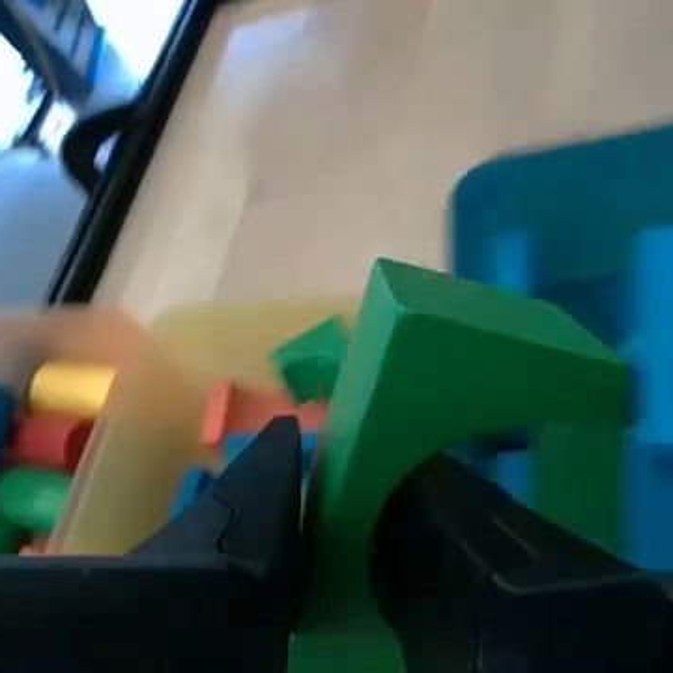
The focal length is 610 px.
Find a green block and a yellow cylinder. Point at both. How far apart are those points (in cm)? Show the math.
Green block: pixel (309, 357), depth ≈ 21.4 cm
Yellow cylinder: pixel (68, 386), depth ≈ 31.4 cm
Difference in the image plane ≈ 11.9 cm
Depth difference = 31.4 - 21.4 = 10.0 cm
Straight-line distance = √(difference in the image plane² + depth difference²) = √(11.9² + 10.0²) = 15.5 cm
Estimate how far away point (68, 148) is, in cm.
44.3
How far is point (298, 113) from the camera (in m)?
0.393
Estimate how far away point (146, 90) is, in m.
0.458
